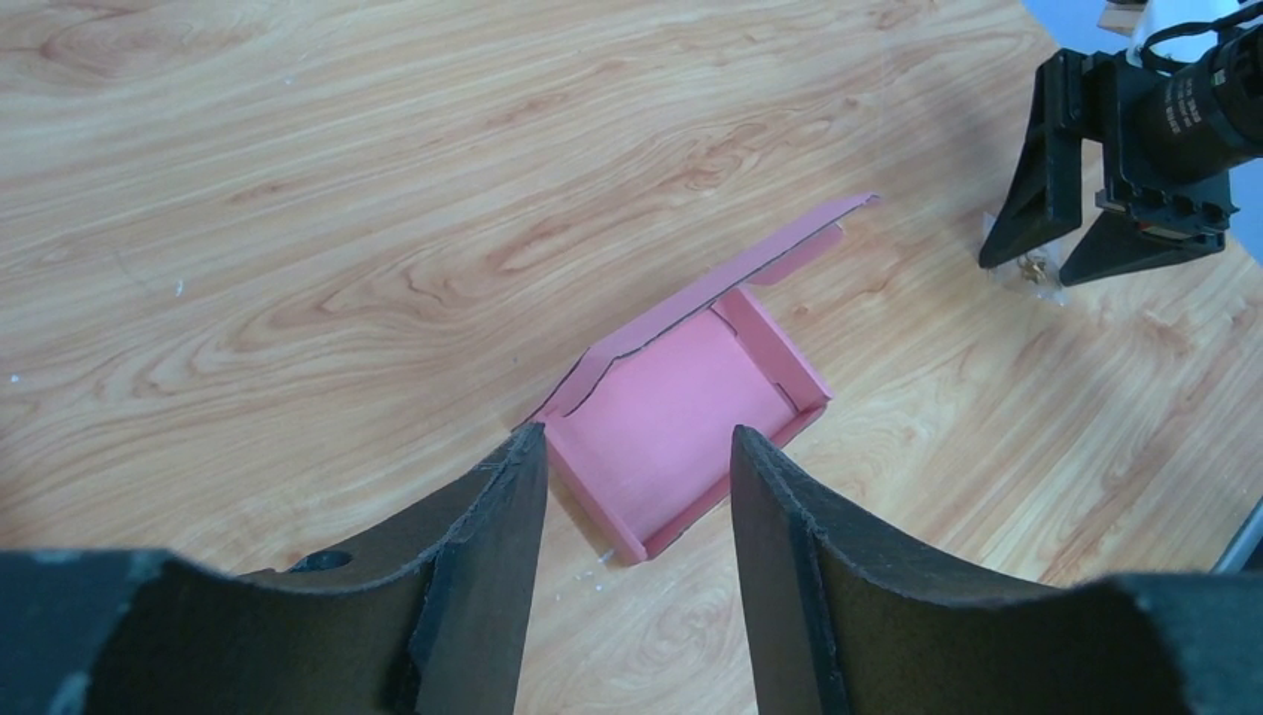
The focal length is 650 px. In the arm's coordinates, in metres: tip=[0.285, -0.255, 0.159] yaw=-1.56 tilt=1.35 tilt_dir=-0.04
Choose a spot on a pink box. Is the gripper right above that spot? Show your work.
Pink box: at (699, 371)
Going straight down, the gripper lands at: (551, 548)
Gap right in the picture: about 0.069 m
Gap up in the picture: about 0.092 m
Picture right, in the arm's axes = (cos(yaw), sin(yaw)) = (cos(-1.56), sin(-1.56)) = (0.011, -1.000)
Picture up, in the arm's axes = (-sin(yaw), cos(yaw)) = (1.000, 0.011)
Move = gap right * picture right + gap up * picture up = 0.069 * (0.011, -1.000) + 0.092 * (1.000, 0.011) = (0.093, -0.068) m
New position = tip + move = (0.285, -0.255) + (0.093, -0.068) = (0.378, -0.323) m
Length of the move = sqrt(0.093^2 + (-0.068)^2) = 0.115 m
Lined up (within 0.02 m)? 0.115 >= 0.02, so no
